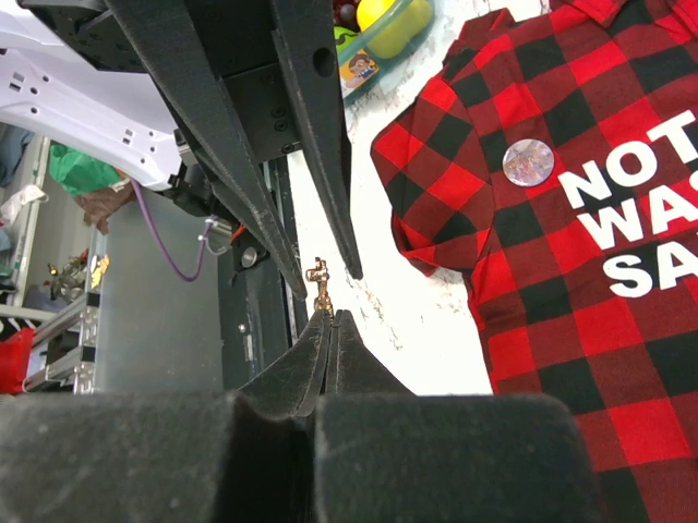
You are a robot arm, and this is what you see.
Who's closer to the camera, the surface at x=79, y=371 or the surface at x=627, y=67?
The surface at x=627, y=67.
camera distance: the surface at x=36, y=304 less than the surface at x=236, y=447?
No.
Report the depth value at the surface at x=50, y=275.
205.6 cm.
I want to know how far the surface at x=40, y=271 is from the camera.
203.9 cm.
